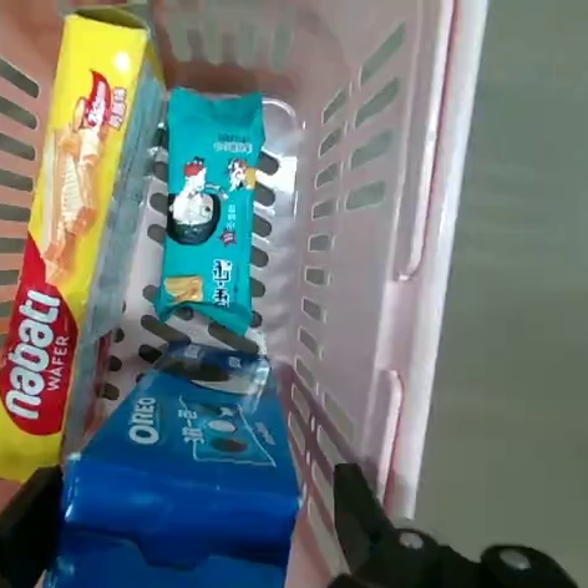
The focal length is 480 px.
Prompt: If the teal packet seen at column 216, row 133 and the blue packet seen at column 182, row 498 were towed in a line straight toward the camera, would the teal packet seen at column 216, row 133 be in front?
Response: no

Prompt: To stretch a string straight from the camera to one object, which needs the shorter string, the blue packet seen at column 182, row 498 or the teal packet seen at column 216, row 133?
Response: the blue packet

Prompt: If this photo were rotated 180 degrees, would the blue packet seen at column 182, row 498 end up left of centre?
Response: no

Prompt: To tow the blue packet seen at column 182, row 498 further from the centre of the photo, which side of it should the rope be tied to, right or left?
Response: left

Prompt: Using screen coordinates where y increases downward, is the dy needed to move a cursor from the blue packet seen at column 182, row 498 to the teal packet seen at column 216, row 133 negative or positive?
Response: negative

